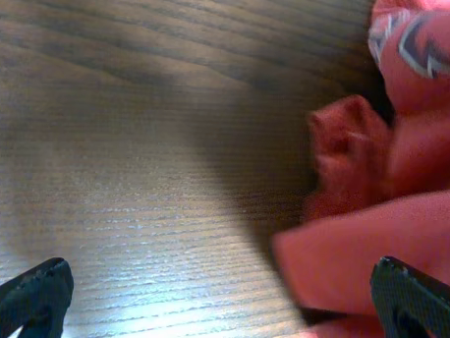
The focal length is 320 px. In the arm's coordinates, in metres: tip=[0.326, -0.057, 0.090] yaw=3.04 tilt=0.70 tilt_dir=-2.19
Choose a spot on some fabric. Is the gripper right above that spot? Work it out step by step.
Fabric: at (412, 213)
Spot straight below the gripper: (154, 240)
Error right in the image ≈ 0.099 m
Error up in the image ≈ 0.017 m
Image right, in the arm's axes = (cos(yaw), sin(yaw)) = (cos(3.04), sin(3.04)) = (-0.995, 0.101)
Image up, in the arm's axes = (-sin(yaw), cos(yaw)) = (-0.101, -0.995)
Move = error right × image right + error up × image up = 0.099 × (-0.995, 0.101) + 0.017 × (-0.101, -0.995) = (-0.100, -0.007) m
Goal = tip + move = (0.326, -0.057) + (-0.100, -0.007) = (0.226, -0.064) m
Distance to move = √((-0.100)² + (-0.007)²) = 0.100 m
Lined up (within 0.02 m)? 0.100 ≥ 0.02, so no
